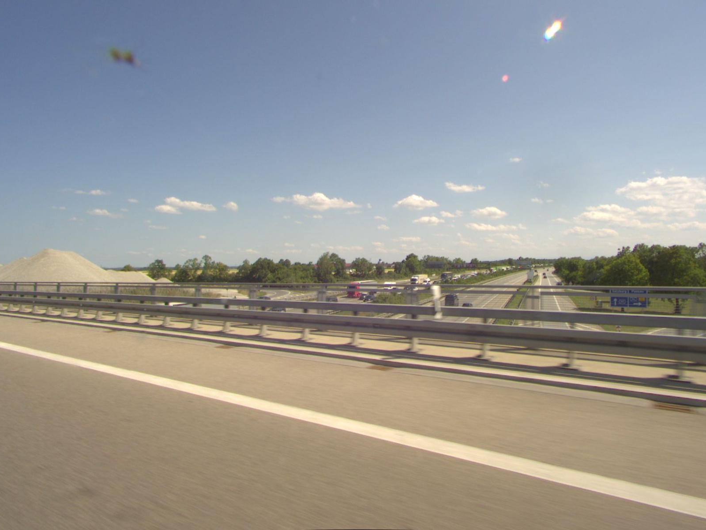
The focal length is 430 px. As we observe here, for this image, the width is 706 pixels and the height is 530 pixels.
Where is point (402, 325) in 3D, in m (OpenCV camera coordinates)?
(0.90, 1.06, 7.79)

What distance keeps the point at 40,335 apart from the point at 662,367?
1372 centimetres

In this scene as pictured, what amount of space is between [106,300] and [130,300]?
64.3 inches

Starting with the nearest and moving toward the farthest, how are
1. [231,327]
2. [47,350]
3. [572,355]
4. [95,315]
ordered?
[572,355]
[47,350]
[231,327]
[95,315]

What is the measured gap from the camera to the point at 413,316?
796cm

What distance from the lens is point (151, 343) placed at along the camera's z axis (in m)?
9.89

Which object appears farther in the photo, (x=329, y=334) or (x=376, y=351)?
(x=329, y=334)

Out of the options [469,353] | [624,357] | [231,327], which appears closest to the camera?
[624,357]

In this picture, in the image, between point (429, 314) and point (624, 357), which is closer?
point (624, 357)

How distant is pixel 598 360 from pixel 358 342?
435 cm

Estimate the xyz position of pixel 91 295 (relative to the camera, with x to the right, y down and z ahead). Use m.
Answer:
(-9.03, 1.00, 15.05)

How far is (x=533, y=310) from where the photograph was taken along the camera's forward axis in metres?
7.72

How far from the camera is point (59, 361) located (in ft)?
25.6

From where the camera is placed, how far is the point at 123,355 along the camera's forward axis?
27.6ft

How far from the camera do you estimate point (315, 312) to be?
34.9ft

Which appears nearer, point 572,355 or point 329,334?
point 572,355

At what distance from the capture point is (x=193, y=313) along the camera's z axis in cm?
1145

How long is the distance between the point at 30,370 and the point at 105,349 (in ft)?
6.56

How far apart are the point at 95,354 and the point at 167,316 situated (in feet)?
11.9

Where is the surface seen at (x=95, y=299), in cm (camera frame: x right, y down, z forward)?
(-1011, 129, 1711)

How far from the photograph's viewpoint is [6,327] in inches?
512

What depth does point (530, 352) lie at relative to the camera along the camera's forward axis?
7544 mm

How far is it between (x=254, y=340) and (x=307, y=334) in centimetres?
123
